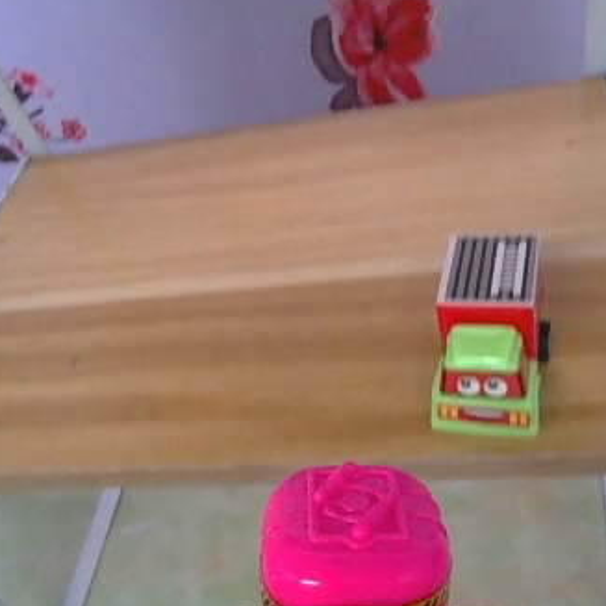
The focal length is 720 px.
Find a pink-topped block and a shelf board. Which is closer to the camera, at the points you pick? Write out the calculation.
Pink-topped block: at (353, 542), depth ≈ 9.2 cm
Shelf board: at (191, 310), depth ≈ 27.4 cm
Depths: 9.2 < 27.4
Answer: pink-topped block
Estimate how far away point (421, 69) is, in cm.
50.4
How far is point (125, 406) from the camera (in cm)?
24.8
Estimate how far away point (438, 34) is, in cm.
48.4
